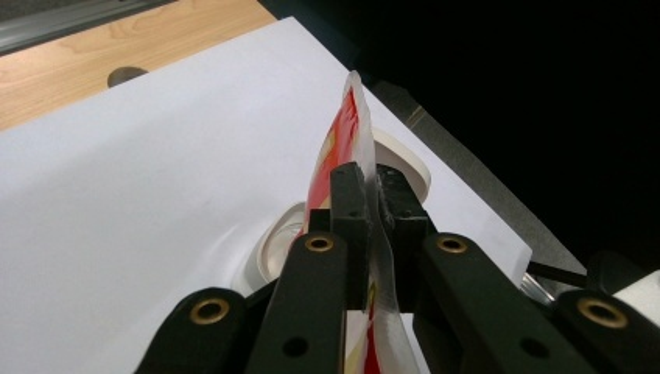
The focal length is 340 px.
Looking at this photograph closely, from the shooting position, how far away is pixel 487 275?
2.52 inches

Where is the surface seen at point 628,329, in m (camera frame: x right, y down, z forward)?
(0.049, 0.023, 0.055)

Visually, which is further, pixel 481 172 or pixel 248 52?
pixel 481 172

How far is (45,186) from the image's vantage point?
28.0 centimetres

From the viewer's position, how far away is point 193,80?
15.15 inches

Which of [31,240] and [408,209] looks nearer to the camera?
[408,209]

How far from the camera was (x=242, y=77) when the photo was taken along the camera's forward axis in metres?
0.414

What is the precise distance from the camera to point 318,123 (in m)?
0.431

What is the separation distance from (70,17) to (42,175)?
45.52 inches

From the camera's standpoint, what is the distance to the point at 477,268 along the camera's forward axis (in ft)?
0.216

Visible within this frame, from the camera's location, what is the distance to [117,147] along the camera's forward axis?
0.318 metres

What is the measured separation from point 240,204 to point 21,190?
17.6cm

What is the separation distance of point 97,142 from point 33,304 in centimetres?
14.4

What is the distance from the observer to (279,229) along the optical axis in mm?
258

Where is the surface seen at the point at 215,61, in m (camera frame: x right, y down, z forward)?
(-0.139, -0.152, 0.408)

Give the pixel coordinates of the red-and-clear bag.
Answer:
(343, 131)

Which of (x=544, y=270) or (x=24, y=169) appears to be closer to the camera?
(x=24, y=169)

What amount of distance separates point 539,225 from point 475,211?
1044mm
